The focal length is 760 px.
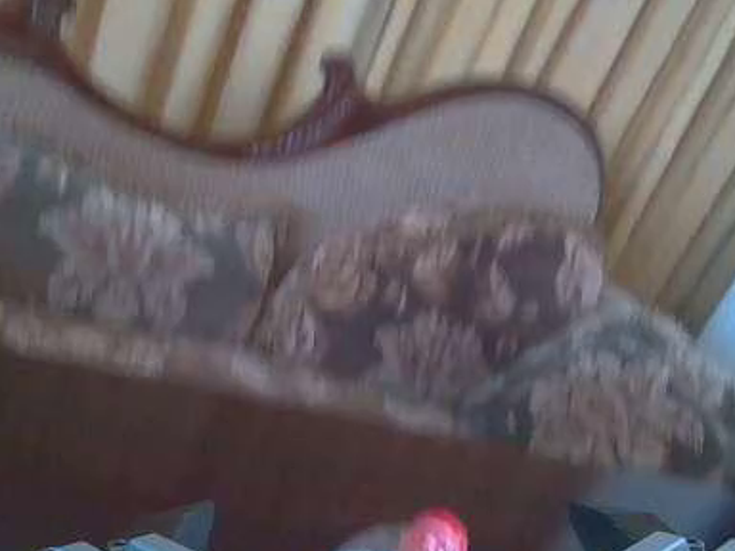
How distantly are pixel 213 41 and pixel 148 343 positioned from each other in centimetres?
102.2

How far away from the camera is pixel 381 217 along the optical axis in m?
1.627

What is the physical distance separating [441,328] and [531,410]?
0.284 metres

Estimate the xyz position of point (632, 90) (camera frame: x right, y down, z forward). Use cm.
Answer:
(86.0, -59.5, 251.3)

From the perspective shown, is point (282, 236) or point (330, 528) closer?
point (330, 528)

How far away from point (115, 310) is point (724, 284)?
6.668ft

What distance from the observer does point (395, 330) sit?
5.028ft

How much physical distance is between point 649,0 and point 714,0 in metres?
0.248

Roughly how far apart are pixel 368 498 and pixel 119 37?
5.905ft

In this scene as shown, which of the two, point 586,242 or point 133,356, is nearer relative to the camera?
point 133,356

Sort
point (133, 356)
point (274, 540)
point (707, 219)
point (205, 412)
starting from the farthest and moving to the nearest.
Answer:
point (707, 219) > point (133, 356) > point (205, 412) > point (274, 540)

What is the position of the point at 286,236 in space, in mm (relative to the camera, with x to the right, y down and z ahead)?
(-170, -79, 1581)

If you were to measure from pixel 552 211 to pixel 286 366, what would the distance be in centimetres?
67.0

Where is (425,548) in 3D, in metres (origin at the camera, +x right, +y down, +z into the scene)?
(0.027, 0.128, 0.345)

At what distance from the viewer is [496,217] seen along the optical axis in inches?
63.01

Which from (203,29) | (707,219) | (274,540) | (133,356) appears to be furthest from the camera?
(707,219)

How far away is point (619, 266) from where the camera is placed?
109.63 inches

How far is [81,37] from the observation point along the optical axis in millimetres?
1946

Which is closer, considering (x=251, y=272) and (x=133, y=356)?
(x=133, y=356)

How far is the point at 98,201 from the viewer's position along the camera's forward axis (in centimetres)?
134.6

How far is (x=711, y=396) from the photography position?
141.8cm

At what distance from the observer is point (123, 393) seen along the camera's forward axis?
1.493ft

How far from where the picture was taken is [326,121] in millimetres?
1692
